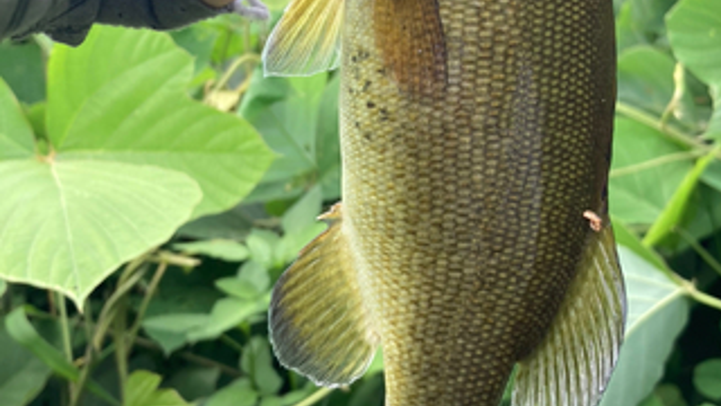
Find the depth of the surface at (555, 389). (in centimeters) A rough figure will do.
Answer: 33 centimeters
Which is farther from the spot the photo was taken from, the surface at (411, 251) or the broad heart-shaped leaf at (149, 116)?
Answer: the broad heart-shaped leaf at (149, 116)
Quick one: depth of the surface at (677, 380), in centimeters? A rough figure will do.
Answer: 52 centimeters
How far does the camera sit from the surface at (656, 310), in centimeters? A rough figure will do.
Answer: 46 centimeters
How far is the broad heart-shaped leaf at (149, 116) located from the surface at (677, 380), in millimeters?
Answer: 216 millimeters
